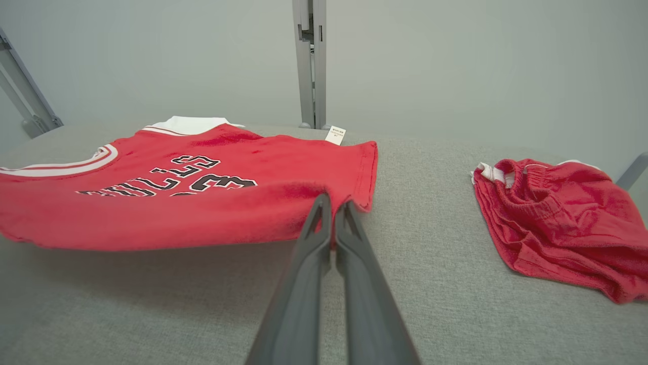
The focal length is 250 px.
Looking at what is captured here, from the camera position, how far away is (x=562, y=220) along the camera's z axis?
0.718 ft

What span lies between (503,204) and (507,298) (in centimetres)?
11.2

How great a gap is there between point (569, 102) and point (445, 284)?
725 millimetres

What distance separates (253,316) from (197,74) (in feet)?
2.457

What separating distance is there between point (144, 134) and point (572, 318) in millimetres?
592

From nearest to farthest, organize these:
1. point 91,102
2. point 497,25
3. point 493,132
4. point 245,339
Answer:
point 245,339 → point 497,25 → point 493,132 → point 91,102

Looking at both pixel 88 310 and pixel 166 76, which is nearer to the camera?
pixel 88 310

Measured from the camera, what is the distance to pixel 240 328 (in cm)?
19.7

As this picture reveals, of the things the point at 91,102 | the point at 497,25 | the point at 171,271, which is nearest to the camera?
the point at 171,271

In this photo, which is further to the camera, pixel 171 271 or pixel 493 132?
pixel 493 132

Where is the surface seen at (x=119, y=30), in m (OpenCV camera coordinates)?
(-0.582, -0.428, 0.685)

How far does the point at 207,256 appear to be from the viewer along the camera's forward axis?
0.797 ft

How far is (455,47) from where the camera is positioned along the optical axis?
1.958 ft

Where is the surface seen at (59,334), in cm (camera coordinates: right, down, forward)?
(-22.1, 12.8, 19.5)

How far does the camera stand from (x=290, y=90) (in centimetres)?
72.6

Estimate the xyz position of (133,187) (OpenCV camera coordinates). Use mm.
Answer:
(-229, 8, 298)

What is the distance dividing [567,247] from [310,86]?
0.644m

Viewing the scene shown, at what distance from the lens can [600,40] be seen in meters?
0.535

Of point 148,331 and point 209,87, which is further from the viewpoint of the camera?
point 209,87

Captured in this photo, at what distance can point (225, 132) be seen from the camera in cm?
40.8

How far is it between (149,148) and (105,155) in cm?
5.7

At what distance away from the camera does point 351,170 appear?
0.343 meters

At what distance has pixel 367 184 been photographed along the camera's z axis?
31.7 cm
